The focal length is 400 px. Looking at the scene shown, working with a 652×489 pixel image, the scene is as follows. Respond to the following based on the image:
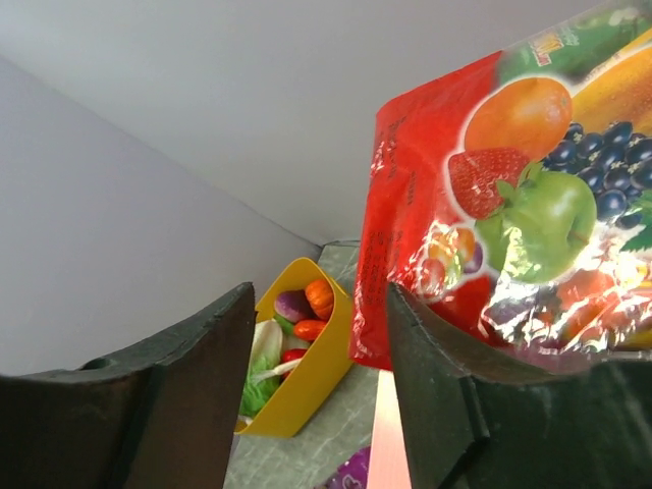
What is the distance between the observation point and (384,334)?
0.144 meters

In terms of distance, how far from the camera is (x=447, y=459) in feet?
0.229

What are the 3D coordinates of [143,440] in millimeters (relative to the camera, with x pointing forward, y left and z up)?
(63, 30, -32)

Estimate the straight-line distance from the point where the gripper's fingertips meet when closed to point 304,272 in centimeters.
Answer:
64.3

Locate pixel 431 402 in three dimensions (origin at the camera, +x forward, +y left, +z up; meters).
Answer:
(0.079, -0.019, -0.032)

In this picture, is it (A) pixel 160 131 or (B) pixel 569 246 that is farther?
(A) pixel 160 131

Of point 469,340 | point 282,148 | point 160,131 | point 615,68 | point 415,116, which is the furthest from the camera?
point 160,131

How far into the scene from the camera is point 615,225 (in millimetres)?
100

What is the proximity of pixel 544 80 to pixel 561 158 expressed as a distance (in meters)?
0.035

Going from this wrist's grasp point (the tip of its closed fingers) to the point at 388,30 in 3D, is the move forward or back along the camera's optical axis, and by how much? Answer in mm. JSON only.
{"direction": "forward", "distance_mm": 168}

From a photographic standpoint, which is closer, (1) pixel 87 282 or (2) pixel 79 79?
(2) pixel 79 79

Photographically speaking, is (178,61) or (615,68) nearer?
(615,68)

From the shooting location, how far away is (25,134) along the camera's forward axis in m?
0.639

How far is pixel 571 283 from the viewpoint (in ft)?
0.337

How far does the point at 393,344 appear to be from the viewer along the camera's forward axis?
0.127m

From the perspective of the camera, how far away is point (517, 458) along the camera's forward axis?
0.163ft

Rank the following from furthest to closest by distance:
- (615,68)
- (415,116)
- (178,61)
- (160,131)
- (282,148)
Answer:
(160,131) → (282,148) → (178,61) → (415,116) → (615,68)

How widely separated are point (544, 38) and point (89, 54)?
598 millimetres

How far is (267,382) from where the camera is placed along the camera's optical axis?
0.673 meters

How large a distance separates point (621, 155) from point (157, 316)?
801 millimetres

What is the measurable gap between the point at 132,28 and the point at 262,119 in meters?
0.178

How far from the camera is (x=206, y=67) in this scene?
0.476 metres

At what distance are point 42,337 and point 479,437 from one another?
79.9cm

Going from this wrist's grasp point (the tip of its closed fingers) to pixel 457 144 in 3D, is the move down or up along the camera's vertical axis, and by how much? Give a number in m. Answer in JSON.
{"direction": "up", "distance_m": 0.054}

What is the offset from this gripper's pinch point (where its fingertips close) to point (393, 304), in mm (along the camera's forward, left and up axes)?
(-22, -24, -1)

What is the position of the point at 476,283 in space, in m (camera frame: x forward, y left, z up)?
(0.119, -0.043, -0.012)

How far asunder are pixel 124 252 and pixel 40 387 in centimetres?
77.3
